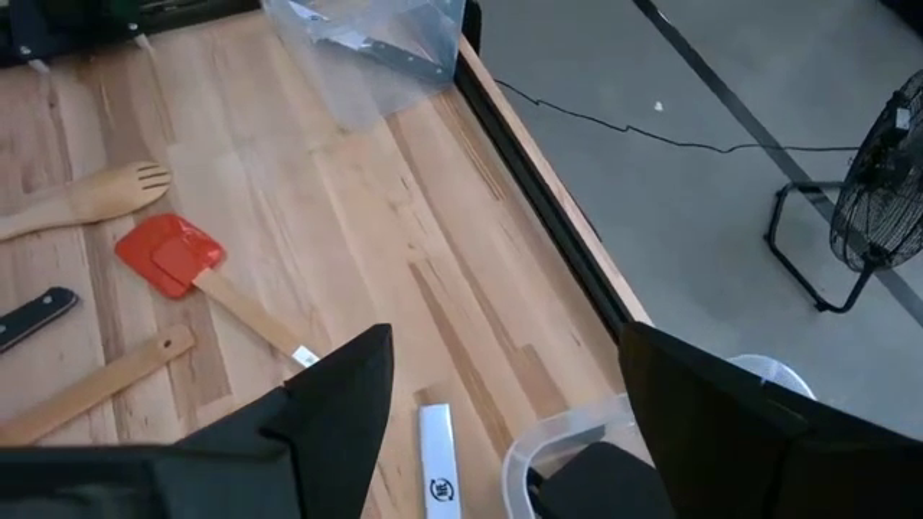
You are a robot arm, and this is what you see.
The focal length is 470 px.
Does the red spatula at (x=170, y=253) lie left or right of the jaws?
Left

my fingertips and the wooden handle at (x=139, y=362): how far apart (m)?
Roughly 0.405m

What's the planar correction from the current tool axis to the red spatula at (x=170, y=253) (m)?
0.288m to the left; 0.089m down

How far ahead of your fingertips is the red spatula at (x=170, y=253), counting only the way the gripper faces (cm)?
Roughly 30.7cm

